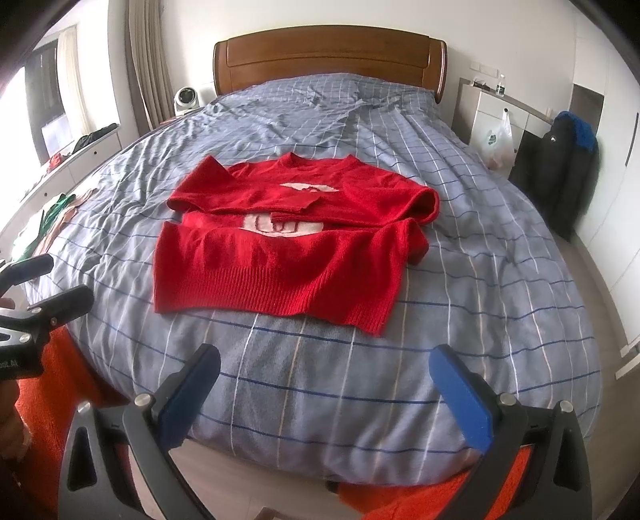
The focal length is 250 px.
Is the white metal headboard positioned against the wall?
The headboard is brown, not white metal.
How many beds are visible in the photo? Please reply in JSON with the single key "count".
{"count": 1}
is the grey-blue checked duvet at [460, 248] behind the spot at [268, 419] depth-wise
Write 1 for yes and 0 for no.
1
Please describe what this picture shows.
The picture shows a bedroom in which a red sweater lies on a bed with checked covers, with dark gripper jaws in the foreground and white furniture along the sides.
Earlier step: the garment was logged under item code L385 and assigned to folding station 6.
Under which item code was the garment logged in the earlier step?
The garment was logged under item code L385.
